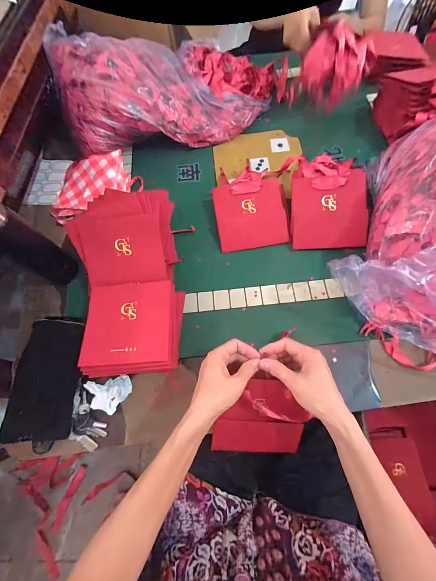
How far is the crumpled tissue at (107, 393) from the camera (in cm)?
45.1
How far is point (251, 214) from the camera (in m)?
0.541
